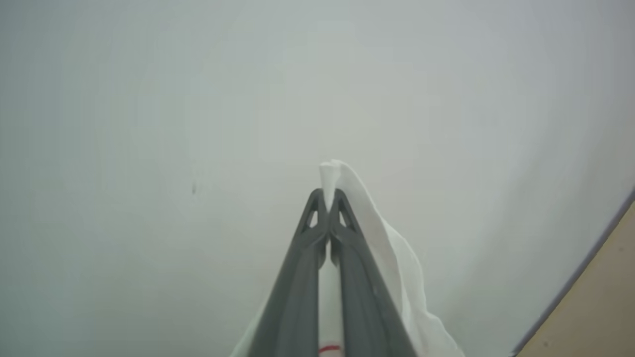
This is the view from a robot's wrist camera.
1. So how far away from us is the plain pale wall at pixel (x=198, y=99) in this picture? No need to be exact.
28 centimetres
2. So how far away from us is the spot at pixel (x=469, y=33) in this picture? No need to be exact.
38 centimetres
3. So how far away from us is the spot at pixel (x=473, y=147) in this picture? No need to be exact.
47 centimetres
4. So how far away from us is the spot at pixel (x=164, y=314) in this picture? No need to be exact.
33 centimetres
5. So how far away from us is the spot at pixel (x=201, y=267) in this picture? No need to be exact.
33 centimetres
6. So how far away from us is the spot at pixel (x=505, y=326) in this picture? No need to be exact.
78 centimetres
